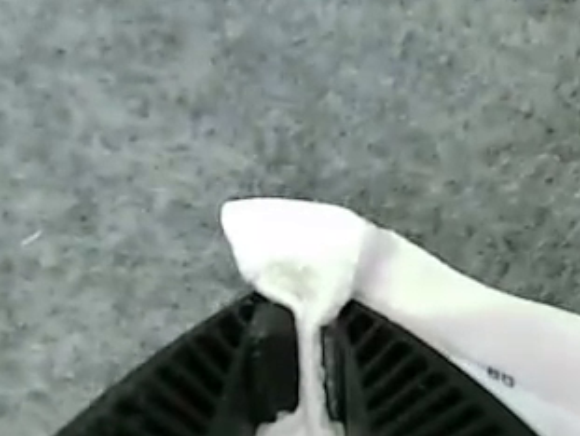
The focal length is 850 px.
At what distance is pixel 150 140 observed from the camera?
11.4 cm

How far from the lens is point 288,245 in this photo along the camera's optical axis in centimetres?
11.8

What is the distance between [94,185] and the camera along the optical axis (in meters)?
0.116

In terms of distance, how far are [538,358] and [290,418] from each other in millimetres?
36

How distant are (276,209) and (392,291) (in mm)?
20

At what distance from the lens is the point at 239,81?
113 mm

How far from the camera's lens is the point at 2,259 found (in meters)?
0.118

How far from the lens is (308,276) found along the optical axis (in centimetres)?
11.8

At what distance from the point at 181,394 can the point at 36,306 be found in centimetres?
2.9

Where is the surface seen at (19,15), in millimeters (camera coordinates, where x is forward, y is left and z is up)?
(109, 34, 26)

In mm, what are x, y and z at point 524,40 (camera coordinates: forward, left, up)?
(114, -32, 24)

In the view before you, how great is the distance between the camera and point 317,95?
114mm

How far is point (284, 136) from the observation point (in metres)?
0.115

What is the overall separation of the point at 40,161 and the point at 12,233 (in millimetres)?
11

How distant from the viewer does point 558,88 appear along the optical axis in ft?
0.380

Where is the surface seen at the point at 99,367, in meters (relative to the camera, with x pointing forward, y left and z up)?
(0.123, 0.027, -0.021)
